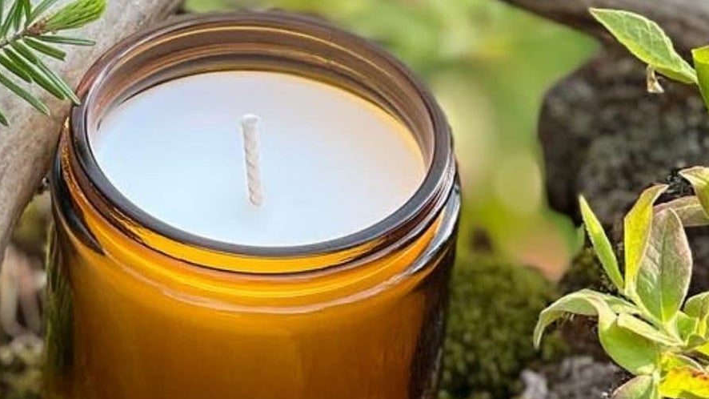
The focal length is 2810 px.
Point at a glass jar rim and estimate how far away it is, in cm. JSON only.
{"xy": [237, 53], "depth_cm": 55.7}
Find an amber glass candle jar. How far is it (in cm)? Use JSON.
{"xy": [242, 337], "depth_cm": 50.7}
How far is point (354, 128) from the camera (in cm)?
54.8
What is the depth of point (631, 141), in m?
0.628
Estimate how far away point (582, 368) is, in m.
0.589
